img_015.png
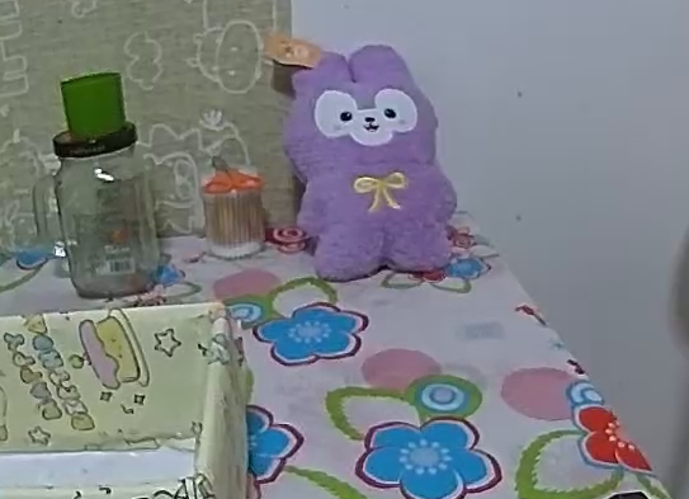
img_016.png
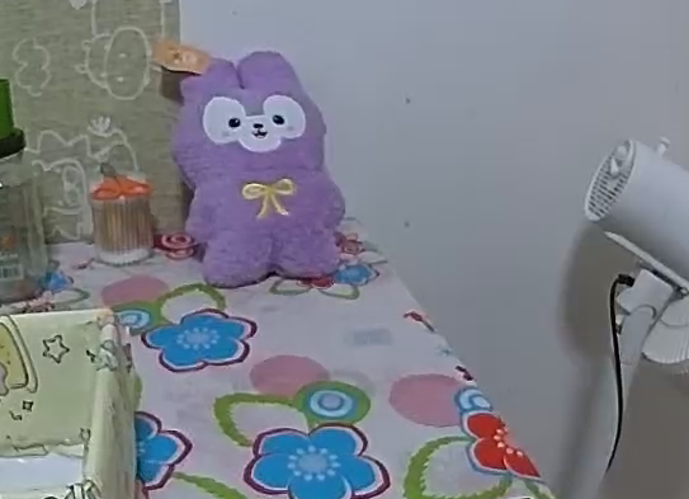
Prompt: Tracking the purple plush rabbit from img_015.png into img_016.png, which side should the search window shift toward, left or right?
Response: Left.

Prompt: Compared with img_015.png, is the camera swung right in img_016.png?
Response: Yes.

